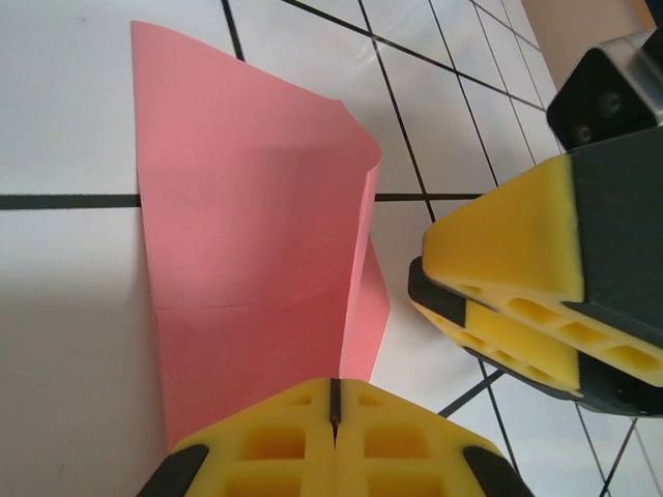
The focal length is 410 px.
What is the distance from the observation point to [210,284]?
12.2 cm

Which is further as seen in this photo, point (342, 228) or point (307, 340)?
point (342, 228)

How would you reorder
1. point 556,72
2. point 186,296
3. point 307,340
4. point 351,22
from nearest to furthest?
point 186,296 → point 307,340 → point 351,22 → point 556,72

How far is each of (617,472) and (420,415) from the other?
1.000 feet

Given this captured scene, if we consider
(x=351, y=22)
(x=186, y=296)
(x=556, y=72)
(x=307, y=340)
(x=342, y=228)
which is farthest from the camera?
(x=556, y=72)

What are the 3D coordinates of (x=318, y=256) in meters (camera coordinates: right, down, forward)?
(-0.004, 0.002, 0.152)

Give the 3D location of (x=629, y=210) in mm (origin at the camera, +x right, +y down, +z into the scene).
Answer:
(63, -8, 85)

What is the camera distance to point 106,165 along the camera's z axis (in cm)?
11.2

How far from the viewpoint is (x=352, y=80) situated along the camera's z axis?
0.681ft

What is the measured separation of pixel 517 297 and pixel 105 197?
110mm

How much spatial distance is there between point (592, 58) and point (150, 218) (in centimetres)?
16.3

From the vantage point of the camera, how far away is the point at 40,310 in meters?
0.093

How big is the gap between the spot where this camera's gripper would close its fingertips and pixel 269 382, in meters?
0.037

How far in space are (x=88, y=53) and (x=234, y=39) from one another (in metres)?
0.059

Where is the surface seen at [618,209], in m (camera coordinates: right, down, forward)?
(0.061, -0.009, 0.085)

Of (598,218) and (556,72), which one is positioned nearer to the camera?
(598,218)

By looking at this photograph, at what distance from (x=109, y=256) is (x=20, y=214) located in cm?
2.1

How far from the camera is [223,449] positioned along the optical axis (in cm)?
6.4

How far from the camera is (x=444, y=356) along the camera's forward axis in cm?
18.9

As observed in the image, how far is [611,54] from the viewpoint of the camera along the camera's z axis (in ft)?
0.465

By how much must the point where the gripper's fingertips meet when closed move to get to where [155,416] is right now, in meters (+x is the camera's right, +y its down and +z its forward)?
(-0.045, 0.007, 0.008)

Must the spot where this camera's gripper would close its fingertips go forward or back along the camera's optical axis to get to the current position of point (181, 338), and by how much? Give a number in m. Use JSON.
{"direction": "forward", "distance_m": 0.018}

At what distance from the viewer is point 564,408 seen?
25.7cm

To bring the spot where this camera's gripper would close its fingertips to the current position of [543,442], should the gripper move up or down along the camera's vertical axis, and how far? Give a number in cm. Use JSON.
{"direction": "down", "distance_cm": 7.2}

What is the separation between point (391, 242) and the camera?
188 mm

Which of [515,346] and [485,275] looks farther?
[515,346]

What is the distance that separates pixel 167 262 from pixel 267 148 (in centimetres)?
6.0
